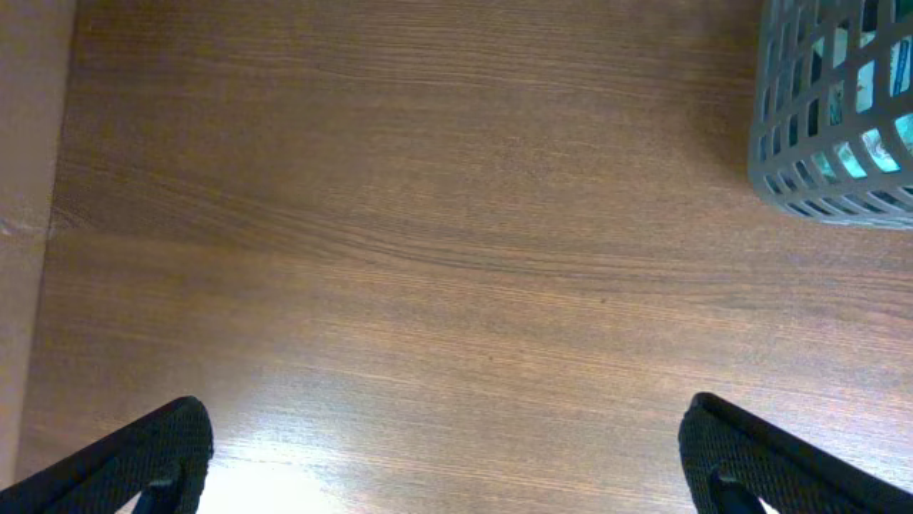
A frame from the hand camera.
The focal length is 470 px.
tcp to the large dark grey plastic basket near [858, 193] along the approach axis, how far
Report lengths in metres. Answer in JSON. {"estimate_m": 0.169}
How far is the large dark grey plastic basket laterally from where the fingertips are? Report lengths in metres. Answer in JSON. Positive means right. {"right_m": 0.217}
